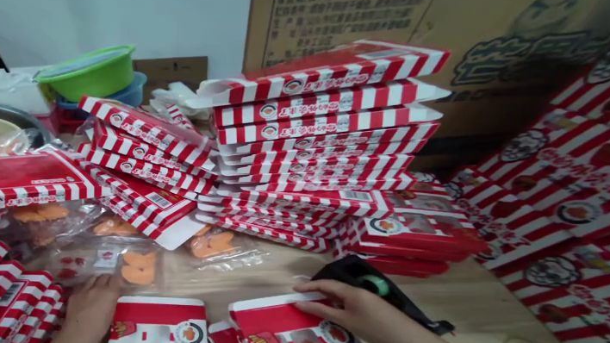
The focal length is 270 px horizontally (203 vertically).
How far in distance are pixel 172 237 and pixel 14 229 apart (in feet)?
0.91

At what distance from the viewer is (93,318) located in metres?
0.22

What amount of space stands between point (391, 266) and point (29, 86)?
1015mm

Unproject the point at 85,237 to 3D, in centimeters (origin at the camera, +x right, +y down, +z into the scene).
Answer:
(-35.2, 14.0, 35.6)

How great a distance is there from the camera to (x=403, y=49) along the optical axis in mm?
374

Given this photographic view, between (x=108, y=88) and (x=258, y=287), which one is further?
(x=108, y=88)

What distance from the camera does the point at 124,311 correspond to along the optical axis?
0.28 metres

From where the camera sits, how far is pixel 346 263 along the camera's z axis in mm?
440

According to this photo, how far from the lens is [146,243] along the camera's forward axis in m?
0.39

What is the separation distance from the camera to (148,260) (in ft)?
1.23

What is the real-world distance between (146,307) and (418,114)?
45.8cm

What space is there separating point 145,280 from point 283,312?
0.699 ft

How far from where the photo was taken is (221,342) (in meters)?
0.30

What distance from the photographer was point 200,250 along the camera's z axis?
1.415 ft

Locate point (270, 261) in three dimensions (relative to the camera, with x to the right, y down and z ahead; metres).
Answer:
(-0.046, 0.201, 0.473)

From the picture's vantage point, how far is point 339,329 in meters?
0.32

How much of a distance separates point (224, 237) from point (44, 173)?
1.072 ft

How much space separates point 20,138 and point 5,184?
402 mm

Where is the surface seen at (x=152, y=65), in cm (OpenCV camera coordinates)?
(-87.1, -88.3, 162.4)
